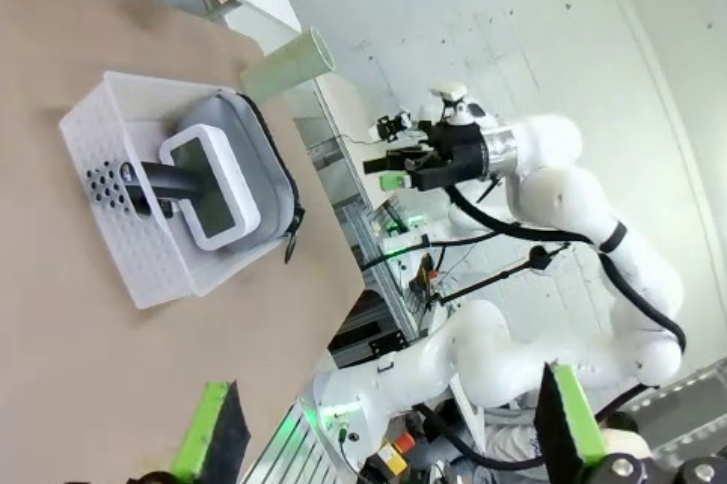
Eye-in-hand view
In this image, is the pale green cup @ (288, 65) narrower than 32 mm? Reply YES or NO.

NO.

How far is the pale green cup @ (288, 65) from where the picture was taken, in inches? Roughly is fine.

37 in.

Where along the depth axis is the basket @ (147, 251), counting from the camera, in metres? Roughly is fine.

0.46 m.

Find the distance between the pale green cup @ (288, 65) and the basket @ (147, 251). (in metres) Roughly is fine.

0.57 m.

